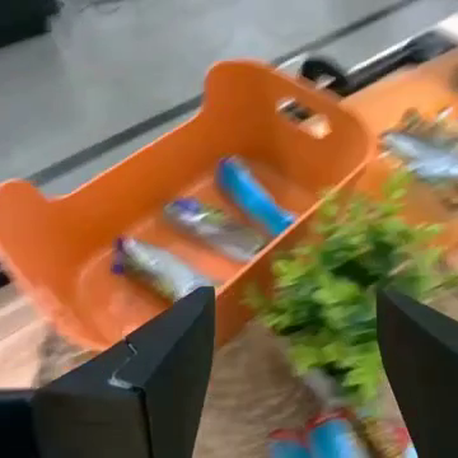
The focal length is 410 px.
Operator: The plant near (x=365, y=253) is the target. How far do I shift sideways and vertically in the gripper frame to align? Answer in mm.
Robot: 50 millimetres to the right, then 34 millimetres down
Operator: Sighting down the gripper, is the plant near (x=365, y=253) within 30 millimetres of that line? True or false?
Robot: false
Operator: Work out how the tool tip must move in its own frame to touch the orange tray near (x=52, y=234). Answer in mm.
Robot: 182 millimetres to the left, then 63 millimetres down, then 223 millimetres forward
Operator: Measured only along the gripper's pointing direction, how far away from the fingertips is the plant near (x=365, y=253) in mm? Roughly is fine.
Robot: 116 millimetres
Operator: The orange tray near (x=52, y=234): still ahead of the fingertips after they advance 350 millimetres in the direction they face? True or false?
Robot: false
